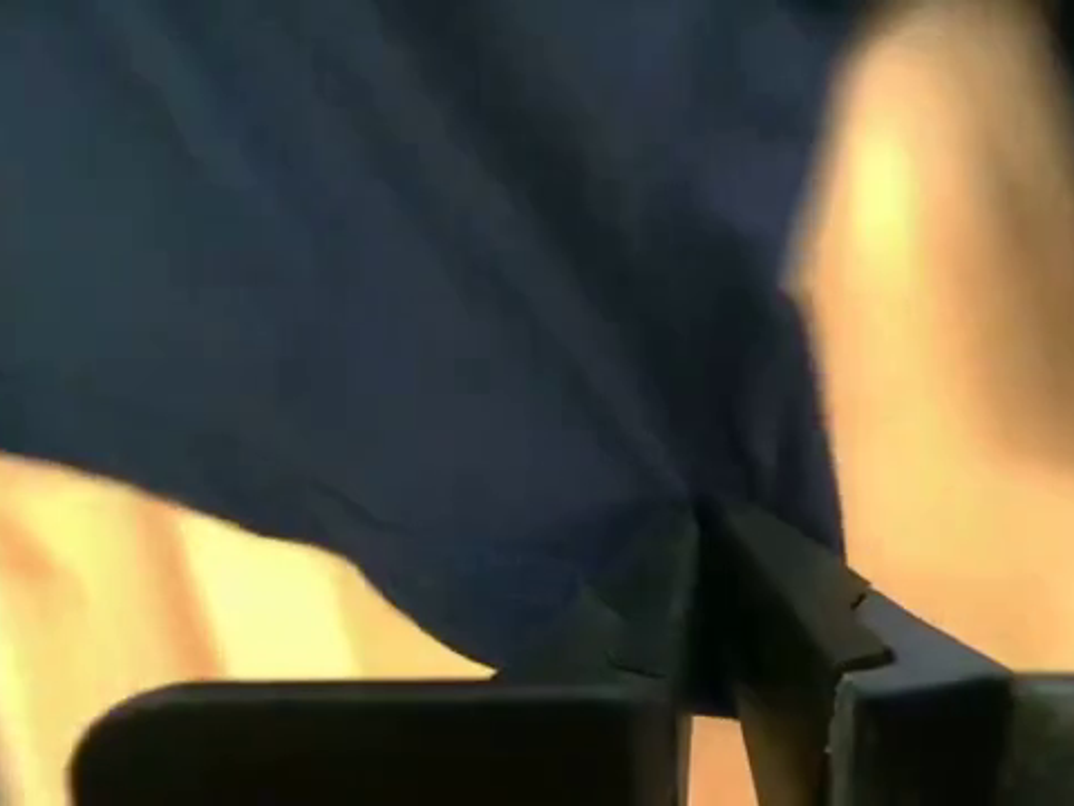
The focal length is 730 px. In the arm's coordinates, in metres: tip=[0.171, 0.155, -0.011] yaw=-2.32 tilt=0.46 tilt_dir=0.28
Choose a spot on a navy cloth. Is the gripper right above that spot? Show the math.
Navy cloth: pixel (372, 233)
Where the gripper would land: (721, 523)
Offset right in the picture ~ -0.065 m
Offset up in the picture ~ 0.046 m
Picture right, in the arm's axes = (cos(yaw), sin(yaw)) = (cos(-2.32), sin(-2.32)) = (-0.681, -0.732)
Picture up, in the arm's axes = (-sin(yaw), cos(yaw)) = (0.732, -0.681)
Move = offset right * picture right + offset up * picture up = -0.065 * (-0.681, -0.732) + 0.046 * (0.732, -0.681) = (0.078, 0.016) m
New position = tip + move = (0.171, 0.155) + (0.078, 0.016) = (0.249, 0.171) m
Length of the move = sqrt(0.078**2 + 0.016**2) = 0.080 m
Lined up (within 0.02 m)? 0.080 >= 0.02, so no
